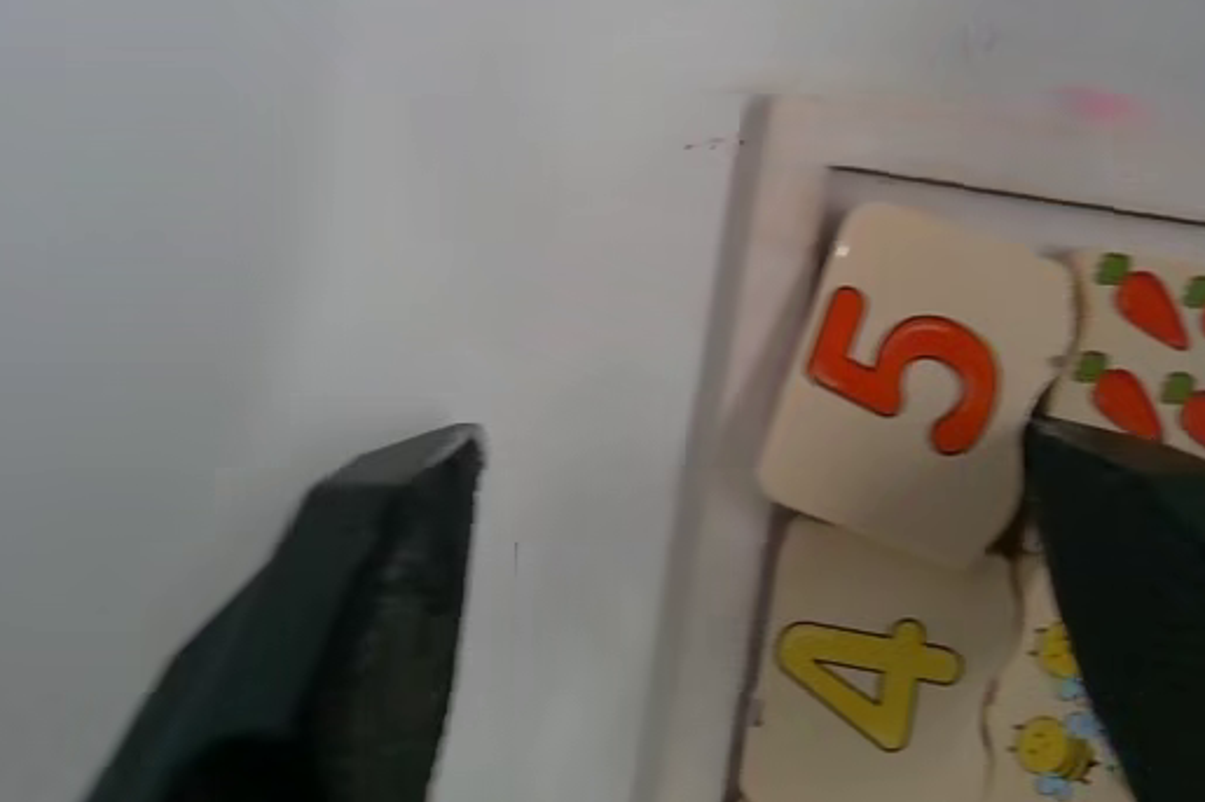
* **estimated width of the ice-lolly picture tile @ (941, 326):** 1.1 in
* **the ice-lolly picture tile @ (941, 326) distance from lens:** 4.3 in
